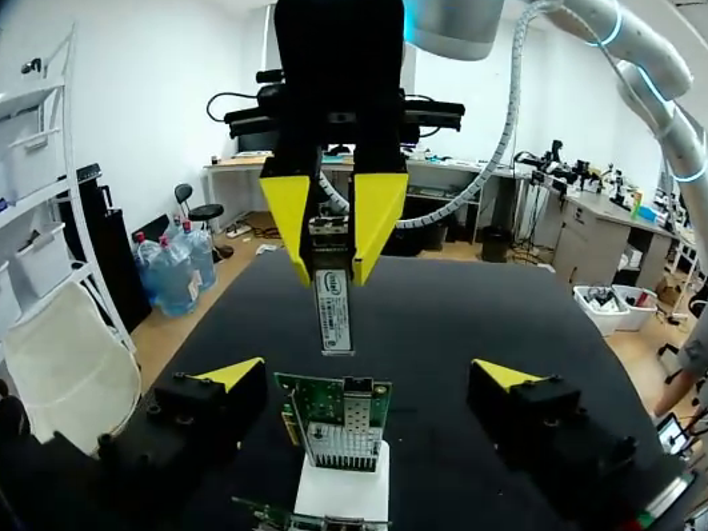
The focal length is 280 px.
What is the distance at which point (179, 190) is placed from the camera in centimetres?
191.0

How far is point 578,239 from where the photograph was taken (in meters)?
1.422

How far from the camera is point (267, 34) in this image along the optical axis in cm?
225.4

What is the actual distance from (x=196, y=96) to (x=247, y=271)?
8.293 feet

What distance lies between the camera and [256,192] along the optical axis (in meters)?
3.160

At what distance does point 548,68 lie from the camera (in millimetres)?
1796

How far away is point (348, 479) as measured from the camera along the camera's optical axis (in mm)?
195

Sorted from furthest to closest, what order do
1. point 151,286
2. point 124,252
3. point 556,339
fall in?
point 151,286, point 124,252, point 556,339

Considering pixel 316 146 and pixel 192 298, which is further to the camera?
pixel 192 298

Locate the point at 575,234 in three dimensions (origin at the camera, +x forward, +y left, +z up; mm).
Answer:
(1449, -1485, 206)

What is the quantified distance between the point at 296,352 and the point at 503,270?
1.518ft

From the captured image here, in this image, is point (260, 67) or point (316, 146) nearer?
point (316, 146)

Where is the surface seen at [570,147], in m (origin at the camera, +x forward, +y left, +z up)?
(2.085, -2.238, 1.230)

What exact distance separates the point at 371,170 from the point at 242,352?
314 millimetres

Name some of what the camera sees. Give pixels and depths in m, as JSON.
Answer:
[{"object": "optical module", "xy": [334, 308], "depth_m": 0.132}, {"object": "desk", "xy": [488, 314], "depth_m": 0.422}, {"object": "network card", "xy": [334, 412], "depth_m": 0.158}]

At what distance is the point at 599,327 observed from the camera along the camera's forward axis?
1.216m

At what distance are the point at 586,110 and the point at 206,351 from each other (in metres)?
3.503

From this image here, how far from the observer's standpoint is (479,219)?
2.589 meters
